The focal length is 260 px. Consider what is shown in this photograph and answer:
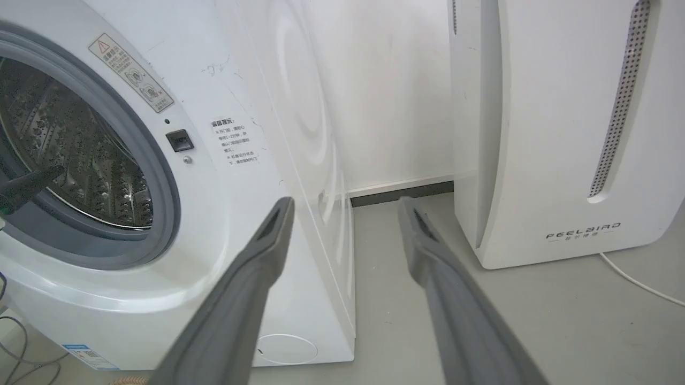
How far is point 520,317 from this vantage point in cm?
49.9

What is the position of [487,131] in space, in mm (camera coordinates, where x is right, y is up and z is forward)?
(253, 100, 448)

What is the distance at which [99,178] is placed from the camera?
1.709ft

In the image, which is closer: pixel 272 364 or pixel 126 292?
pixel 126 292

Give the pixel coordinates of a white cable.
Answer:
(642,283)

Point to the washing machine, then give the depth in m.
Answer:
[225,187], 0.288 m

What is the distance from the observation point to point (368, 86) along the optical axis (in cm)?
71.0

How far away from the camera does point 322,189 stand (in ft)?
1.543

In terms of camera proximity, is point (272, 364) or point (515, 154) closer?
point (515, 154)

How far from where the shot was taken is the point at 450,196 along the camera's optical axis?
2.790 ft

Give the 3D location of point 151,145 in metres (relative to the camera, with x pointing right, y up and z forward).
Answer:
(-0.208, 0.049, 0.288)

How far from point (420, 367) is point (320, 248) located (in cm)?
31.1

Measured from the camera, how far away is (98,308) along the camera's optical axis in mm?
432

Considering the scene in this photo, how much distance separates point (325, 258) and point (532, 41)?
1.336ft

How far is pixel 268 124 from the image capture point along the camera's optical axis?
0.271m

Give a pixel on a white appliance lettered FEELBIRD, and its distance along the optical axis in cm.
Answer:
(562, 134), 39.2 cm

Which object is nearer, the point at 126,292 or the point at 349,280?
the point at 126,292

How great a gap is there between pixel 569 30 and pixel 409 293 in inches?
21.35

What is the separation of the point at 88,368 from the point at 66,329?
259 millimetres

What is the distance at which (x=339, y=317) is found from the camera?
42.1 cm
